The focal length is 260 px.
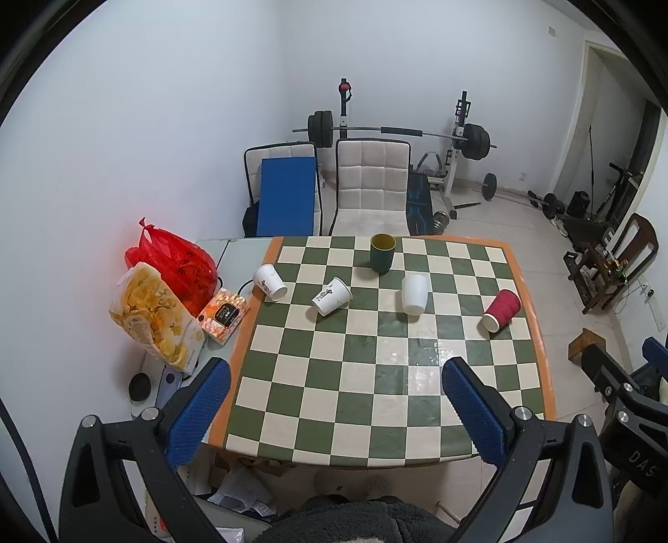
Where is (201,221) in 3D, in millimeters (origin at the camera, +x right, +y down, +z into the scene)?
(-540, -242, 899)

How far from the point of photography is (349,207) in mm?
1410

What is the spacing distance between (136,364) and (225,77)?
1197mm

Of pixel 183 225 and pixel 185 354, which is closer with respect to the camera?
pixel 185 354

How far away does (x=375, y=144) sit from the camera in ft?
3.81

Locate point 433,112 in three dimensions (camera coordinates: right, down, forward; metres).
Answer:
(0.845, -1.485, 1.765)

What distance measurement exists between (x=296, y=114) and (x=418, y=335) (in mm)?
2094

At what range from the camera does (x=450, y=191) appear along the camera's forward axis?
233.0 centimetres

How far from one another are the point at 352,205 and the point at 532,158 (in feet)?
7.48

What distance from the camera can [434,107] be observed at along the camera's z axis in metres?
1.73

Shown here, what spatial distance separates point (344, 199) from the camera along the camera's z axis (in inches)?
54.38

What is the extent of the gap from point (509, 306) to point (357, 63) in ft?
6.69

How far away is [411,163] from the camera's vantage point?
2192 millimetres

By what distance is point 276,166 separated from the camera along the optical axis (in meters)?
1.19

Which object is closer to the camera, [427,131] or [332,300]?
[332,300]

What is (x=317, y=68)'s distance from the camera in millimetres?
1519

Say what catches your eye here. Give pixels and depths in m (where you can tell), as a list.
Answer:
- orange box [224, 311]: 0.615 m
- barbell rack [397, 134]
- checkered table [376, 397]: 0.521 m
- dark green cup [382, 253]: 0.672 m
- plain white cup [414, 293]: 0.623 m
- red bag [173, 261]: 0.581 m

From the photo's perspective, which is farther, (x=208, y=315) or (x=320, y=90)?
(x=320, y=90)
